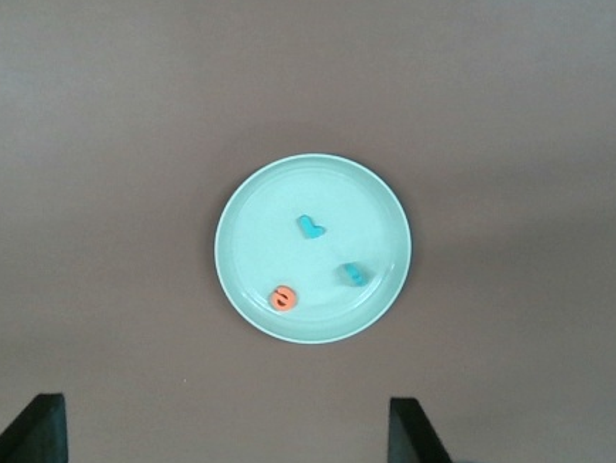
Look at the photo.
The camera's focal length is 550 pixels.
the blue plate located at (314, 225) side relative to gripper (left/right): right
the blue plate located at (314, 225) approach-axis distance ahead of gripper (cm): 40.8
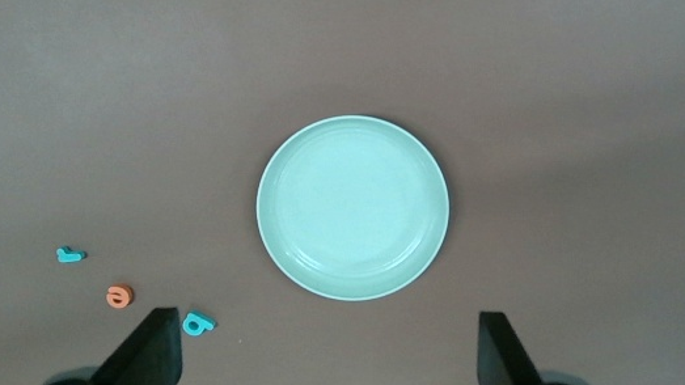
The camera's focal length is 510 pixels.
the blue plate located at (354, 195) approach-axis distance ahead of gripper (cm): 37.4
